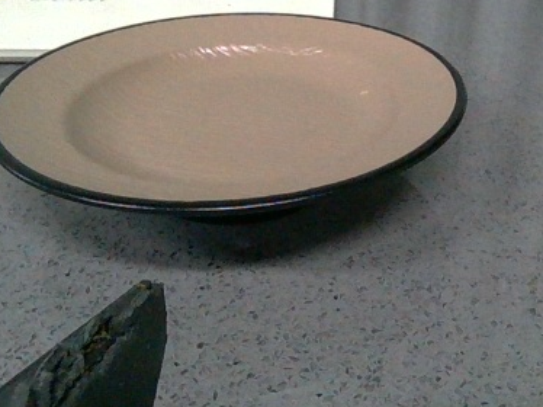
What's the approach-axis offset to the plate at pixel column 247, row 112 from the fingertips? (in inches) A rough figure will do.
Roughly 9 in.
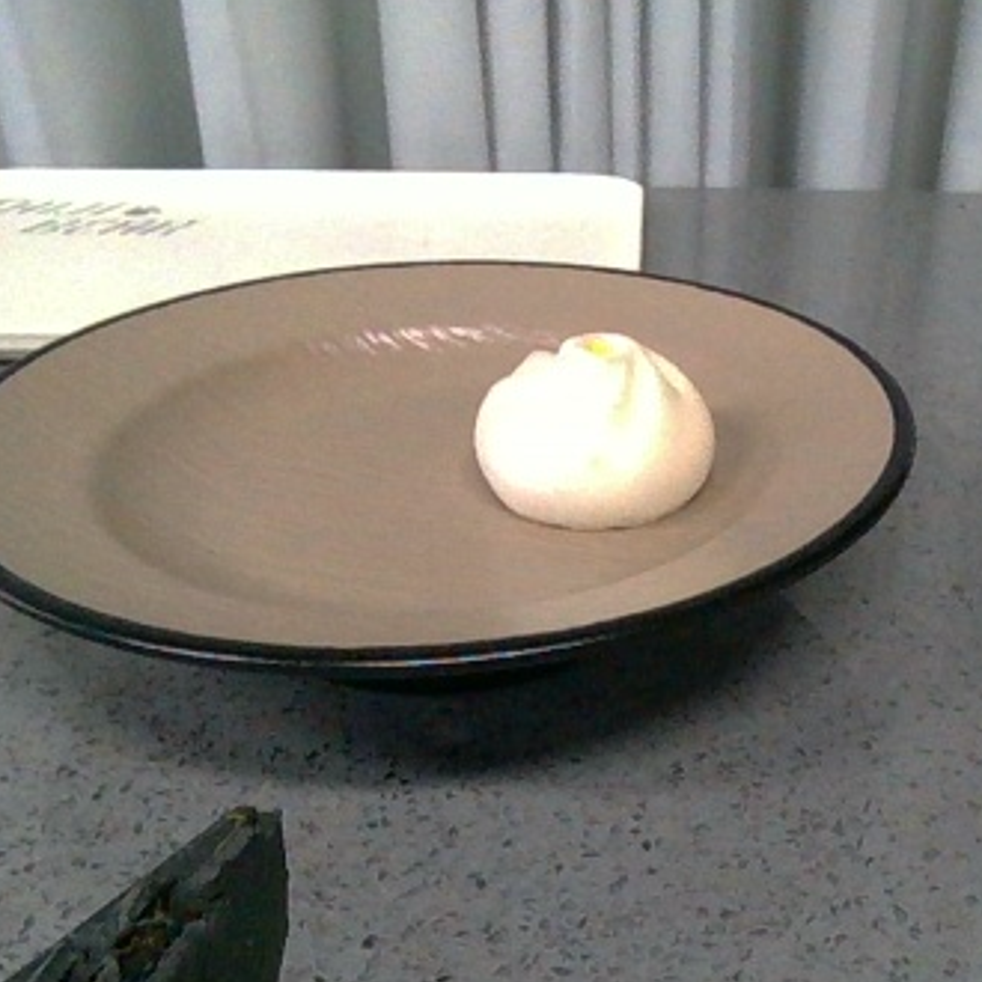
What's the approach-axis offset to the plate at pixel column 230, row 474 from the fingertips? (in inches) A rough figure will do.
Roughly 8 in.
